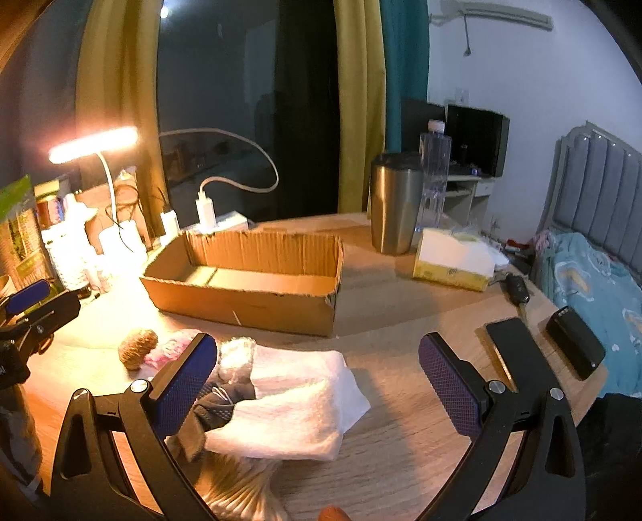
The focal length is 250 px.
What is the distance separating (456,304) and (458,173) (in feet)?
3.708

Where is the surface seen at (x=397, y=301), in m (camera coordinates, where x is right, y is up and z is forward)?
(0.108, -0.053, 0.317)

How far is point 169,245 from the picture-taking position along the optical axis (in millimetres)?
333

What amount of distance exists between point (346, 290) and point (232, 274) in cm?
17.8

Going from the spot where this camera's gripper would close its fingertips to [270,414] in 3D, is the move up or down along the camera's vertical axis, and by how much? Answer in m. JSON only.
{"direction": "down", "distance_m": 0.076}

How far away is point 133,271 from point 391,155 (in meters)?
0.515

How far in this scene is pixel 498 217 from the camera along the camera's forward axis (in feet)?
5.110

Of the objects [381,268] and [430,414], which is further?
[381,268]

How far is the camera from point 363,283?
354 millimetres

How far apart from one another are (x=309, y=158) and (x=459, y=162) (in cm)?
106.0

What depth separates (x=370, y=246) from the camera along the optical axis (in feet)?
1.459

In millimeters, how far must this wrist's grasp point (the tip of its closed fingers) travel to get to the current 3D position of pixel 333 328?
142

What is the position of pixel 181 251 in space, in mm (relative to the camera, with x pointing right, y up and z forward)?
(-222, 17, 360)

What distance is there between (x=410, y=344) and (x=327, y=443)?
0.161m

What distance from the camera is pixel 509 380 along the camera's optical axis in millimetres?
181

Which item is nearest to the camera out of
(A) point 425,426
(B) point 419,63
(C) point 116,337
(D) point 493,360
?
(A) point 425,426

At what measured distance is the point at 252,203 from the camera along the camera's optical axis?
0.963 m

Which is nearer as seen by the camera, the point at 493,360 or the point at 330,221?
the point at 493,360

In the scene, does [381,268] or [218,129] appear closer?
[381,268]

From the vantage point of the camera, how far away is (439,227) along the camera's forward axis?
49.5 cm

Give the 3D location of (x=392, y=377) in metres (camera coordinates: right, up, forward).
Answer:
(0.075, -0.116, 0.221)

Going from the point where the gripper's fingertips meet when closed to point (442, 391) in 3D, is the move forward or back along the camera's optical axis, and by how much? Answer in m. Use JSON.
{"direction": "back", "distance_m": 0.052}

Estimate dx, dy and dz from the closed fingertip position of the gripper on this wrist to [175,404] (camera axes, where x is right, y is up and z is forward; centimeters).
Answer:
(-5.1, -1.3, -6.4)

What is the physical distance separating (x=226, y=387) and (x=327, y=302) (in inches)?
4.84

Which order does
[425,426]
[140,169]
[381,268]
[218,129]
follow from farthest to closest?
[218,129], [140,169], [381,268], [425,426]

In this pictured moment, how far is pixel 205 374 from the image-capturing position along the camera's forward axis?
9.1 cm

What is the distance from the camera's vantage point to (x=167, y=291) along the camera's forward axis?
263mm
